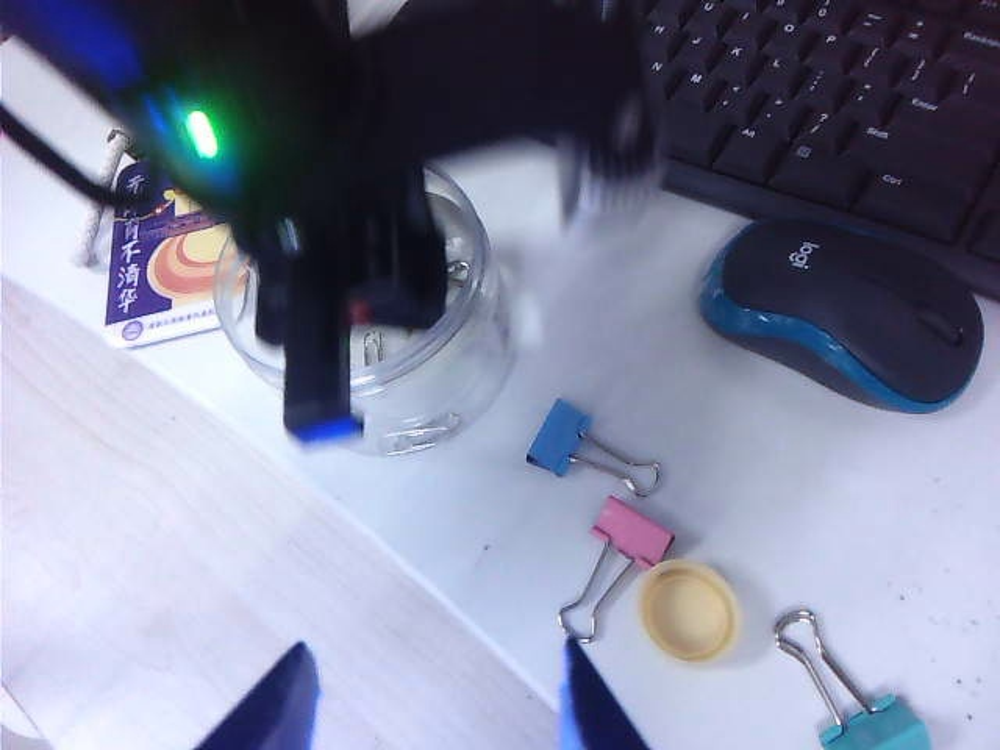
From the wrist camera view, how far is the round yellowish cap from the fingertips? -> around 6.4 in
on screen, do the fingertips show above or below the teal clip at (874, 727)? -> above
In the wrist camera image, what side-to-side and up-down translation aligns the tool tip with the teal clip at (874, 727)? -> 4.5 in to the right, then 4.6 in down
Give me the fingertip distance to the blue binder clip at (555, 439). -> around 6.8 in
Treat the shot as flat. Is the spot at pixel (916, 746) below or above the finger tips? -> below
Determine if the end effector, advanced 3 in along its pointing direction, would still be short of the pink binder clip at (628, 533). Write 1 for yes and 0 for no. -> 1
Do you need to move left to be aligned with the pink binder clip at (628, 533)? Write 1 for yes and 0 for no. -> 0
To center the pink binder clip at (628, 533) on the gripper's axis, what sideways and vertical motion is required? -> 1.9 in to the right, then 3.7 in down
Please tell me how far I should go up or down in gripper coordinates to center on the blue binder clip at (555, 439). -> 3.1 in down
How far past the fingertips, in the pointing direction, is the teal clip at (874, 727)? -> around 2.5 in
